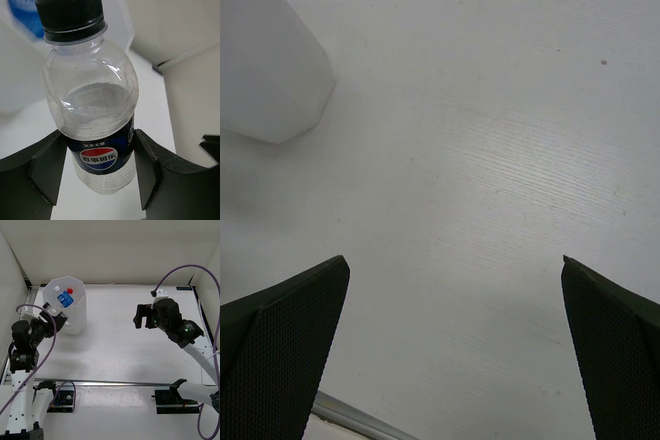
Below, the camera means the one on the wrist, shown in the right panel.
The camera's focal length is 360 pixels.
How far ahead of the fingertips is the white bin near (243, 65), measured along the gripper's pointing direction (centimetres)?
The white bin near (243, 65): 24.9 cm.
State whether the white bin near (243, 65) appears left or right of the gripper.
The white bin near (243, 65)? left.
